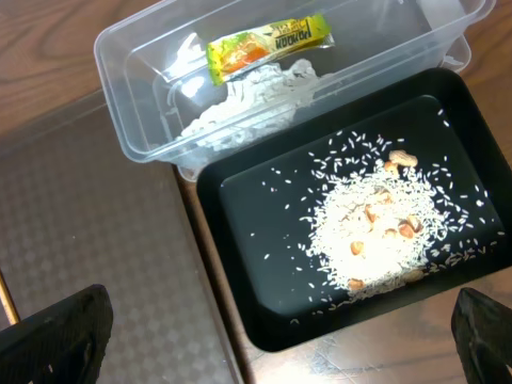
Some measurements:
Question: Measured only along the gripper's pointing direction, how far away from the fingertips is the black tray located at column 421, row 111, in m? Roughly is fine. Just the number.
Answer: 0.29

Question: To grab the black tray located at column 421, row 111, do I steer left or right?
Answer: right

